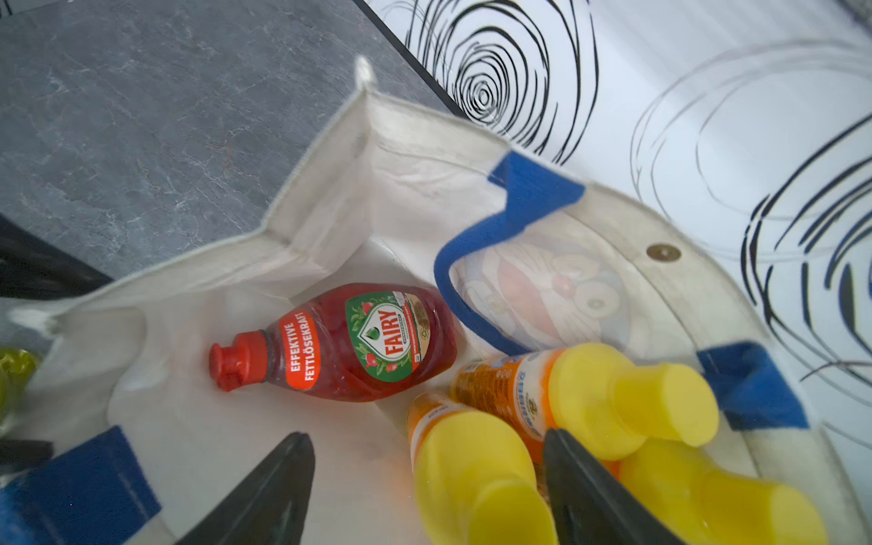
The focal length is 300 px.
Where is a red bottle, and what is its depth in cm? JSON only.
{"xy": [364, 341], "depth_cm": 23.7}
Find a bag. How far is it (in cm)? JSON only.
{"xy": [479, 237], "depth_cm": 18.7}
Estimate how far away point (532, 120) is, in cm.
42.3
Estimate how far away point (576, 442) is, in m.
0.084
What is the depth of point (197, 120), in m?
0.363
